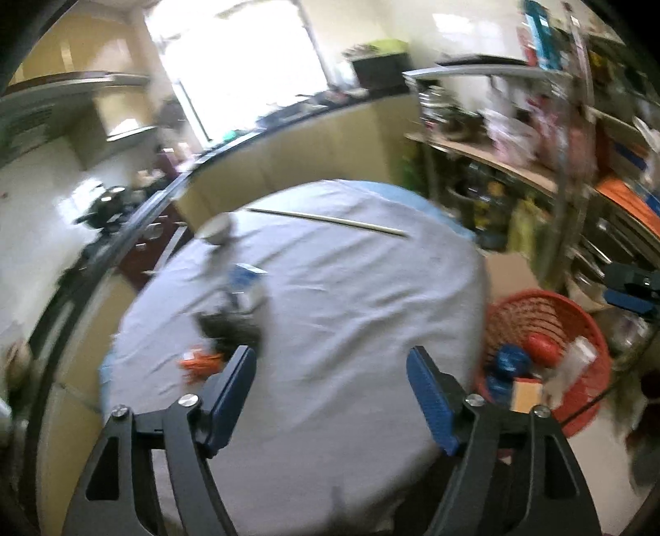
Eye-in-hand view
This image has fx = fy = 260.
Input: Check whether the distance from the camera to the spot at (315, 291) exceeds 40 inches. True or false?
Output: false
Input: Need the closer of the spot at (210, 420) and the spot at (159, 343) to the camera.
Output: the spot at (210, 420)
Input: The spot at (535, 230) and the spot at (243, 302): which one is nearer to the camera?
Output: the spot at (243, 302)
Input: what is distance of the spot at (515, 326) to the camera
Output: 13.7 inches
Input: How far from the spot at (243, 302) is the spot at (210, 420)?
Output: 13.9 inches
